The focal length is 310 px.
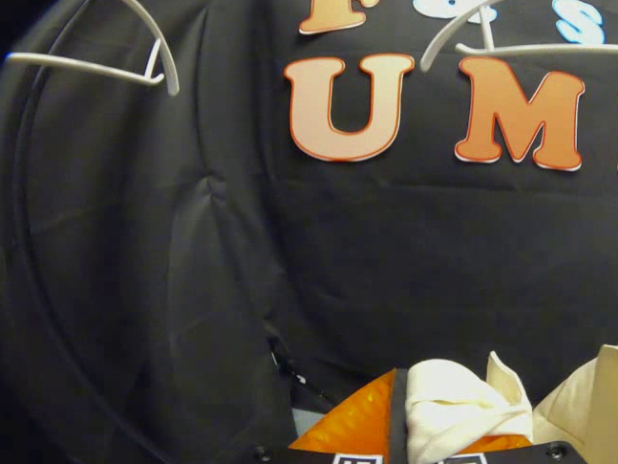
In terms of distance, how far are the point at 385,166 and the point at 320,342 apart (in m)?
0.612

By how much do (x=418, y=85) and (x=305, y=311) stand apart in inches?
29.47

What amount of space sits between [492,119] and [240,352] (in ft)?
3.039

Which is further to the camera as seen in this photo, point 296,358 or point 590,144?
point 296,358

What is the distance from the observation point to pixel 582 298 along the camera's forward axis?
578 millimetres

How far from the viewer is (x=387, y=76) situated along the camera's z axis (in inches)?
24.09

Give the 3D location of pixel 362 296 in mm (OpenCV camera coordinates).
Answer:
(135, 191, 778)

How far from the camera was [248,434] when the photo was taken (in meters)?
0.703

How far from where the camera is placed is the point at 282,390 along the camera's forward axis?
877 millimetres

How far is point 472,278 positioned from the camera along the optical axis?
26.22 inches

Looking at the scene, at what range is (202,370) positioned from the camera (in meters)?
0.668

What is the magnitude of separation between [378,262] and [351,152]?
1.019 ft

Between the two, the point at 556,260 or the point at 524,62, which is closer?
the point at 524,62

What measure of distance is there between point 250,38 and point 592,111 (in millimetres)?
948

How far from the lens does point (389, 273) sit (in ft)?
2.407

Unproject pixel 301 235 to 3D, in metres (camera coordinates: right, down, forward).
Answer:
(-0.021, 0.011, 0.803)

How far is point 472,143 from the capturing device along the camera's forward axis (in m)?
0.583

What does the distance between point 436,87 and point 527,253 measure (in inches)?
20.16

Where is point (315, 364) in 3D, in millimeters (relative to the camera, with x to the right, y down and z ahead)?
(-5, 485, 923)

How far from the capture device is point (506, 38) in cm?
49.4
